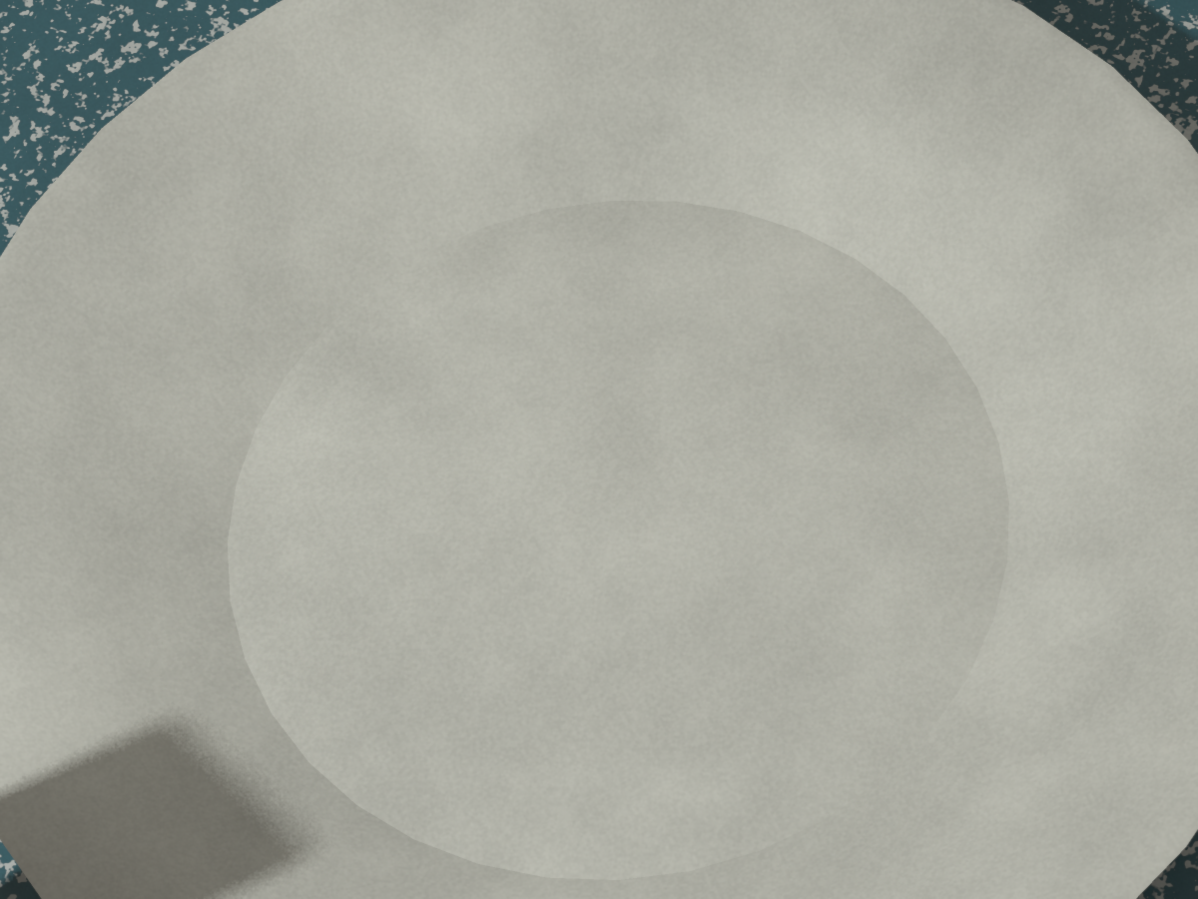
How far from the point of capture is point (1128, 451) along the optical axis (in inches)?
23.95

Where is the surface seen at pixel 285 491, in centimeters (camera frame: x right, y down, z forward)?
(-5.2, 0.7, 62.8)

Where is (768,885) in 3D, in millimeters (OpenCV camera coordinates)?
(26, 67, 580)

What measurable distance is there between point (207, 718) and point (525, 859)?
5.7cm

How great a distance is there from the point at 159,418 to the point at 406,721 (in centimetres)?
7.0

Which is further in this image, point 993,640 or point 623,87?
point 623,87

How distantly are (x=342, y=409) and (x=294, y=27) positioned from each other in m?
0.070

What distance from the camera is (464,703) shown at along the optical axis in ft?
1.983

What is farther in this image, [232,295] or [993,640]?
[232,295]

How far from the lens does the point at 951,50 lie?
2.112ft

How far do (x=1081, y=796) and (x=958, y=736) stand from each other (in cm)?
2.6

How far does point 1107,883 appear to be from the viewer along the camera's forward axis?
0.558 m

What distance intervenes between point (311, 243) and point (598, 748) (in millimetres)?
108

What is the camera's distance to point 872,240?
64.2 centimetres

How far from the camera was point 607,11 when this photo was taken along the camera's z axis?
658mm

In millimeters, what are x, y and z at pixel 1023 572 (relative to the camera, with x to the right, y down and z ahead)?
(68, 20, 606)

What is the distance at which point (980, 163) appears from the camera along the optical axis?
0.638m

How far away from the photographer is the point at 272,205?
2.130 feet

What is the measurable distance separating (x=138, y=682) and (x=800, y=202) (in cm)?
14.0

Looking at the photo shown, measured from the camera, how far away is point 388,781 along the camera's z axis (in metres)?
0.598
